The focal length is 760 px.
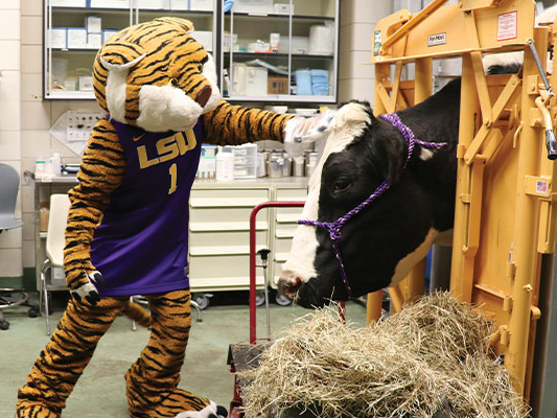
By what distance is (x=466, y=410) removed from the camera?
204cm

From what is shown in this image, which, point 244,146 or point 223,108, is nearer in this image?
point 223,108

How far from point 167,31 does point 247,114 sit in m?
0.45

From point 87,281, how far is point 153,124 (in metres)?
0.65

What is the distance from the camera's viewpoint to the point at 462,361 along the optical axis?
2271mm

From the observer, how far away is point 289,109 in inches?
245

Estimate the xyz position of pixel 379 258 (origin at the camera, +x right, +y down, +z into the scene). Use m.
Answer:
(0.33, 0.16, 2.45)

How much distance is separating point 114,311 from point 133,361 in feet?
4.41

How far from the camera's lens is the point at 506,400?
212cm

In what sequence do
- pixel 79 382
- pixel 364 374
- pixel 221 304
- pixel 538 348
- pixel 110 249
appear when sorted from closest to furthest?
pixel 364 374
pixel 538 348
pixel 110 249
pixel 79 382
pixel 221 304

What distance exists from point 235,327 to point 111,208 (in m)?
2.25

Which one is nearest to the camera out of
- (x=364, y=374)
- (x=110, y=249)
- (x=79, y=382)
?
(x=364, y=374)

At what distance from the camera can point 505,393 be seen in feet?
7.08

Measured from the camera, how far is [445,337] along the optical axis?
226cm

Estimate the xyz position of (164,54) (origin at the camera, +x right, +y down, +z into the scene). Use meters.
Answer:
(-0.43, -0.59, 2.90)

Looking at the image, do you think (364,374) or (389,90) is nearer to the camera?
(364,374)

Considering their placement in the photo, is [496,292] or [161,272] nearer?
[496,292]

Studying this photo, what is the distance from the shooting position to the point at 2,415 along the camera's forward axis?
359 centimetres

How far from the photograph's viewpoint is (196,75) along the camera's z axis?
294cm

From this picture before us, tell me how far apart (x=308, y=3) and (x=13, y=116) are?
2430mm

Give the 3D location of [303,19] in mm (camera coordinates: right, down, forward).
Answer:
(198, -1497, 5983)

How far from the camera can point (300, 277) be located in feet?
7.87

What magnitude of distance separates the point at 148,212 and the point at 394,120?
1.15 meters
